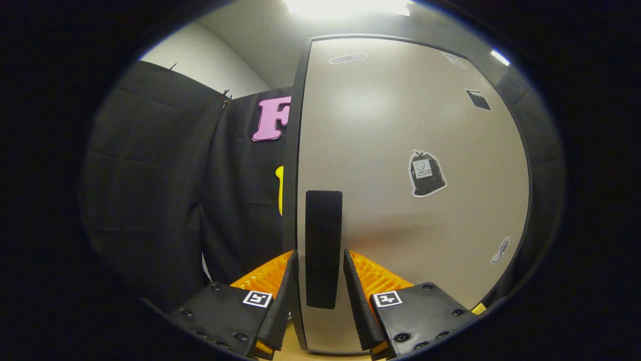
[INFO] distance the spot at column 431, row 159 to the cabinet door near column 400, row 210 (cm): 7.3
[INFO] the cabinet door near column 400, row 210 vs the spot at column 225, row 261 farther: spot at column 225, row 261
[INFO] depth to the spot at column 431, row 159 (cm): 14.4
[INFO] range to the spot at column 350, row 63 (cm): 17.9
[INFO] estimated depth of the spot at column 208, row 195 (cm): 60.0
